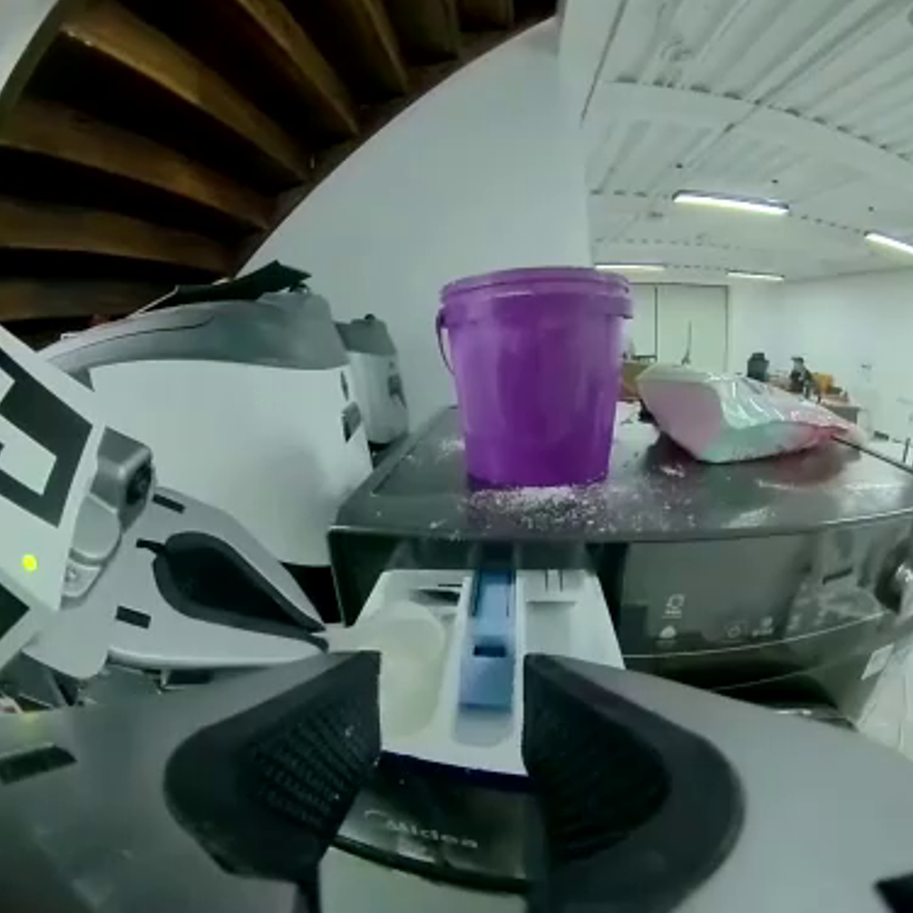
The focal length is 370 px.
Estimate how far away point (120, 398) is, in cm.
34.8
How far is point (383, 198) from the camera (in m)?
1.33
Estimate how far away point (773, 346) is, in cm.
439.4
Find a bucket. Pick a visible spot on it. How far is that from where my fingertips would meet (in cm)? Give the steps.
Where the fingertips would meet: at (427, 649), depth ≈ 10.7 cm
Bucket: at (531, 354), depth ≈ 25.5 cm
Ahead = object depth − fingertip depth = 25.5 − 10.7 = 14.8 cm
Right of the fingertips ≈ 6.6 cm
Down from the fingertips ≈ -14.1 cm
Distance = √(ahead² + right² + down²) = √(14.8² + 6.6² + (-14.1)²) = 21.5 cm
